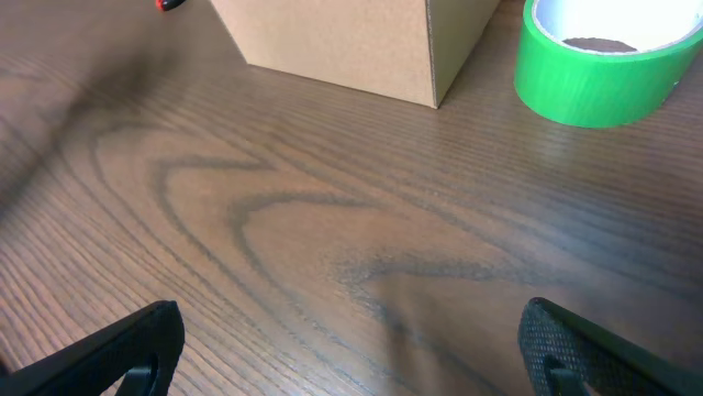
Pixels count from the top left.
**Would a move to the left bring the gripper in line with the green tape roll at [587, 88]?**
no

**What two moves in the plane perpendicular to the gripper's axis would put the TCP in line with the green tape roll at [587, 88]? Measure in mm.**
right by 128 millimeters, up by 45 millimeters

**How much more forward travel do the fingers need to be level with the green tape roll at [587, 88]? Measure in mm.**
126 millimeters

